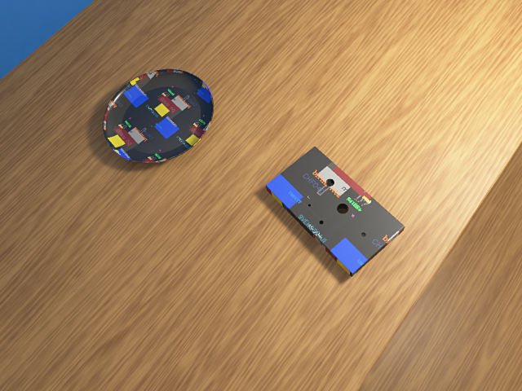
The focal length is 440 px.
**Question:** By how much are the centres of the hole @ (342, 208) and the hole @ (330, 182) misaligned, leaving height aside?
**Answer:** Around 1.9 inches

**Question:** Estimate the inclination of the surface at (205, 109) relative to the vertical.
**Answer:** Around 68 degrees

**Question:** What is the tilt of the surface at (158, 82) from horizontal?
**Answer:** Around 20 degrees

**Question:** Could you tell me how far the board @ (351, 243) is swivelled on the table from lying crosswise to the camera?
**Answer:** Around 51 degrees

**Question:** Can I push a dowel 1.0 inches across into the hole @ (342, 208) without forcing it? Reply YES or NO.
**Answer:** NO

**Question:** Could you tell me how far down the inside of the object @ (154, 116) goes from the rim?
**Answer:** Around 0.7 inches

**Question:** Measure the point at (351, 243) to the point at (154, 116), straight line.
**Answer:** Around 16.8 inches

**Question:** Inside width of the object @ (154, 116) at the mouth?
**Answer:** Around 7.9 inches

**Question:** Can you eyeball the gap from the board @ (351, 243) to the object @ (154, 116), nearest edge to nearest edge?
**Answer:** Around 5.8 inches

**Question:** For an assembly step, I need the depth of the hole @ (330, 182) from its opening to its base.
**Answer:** Around 0.6 inches

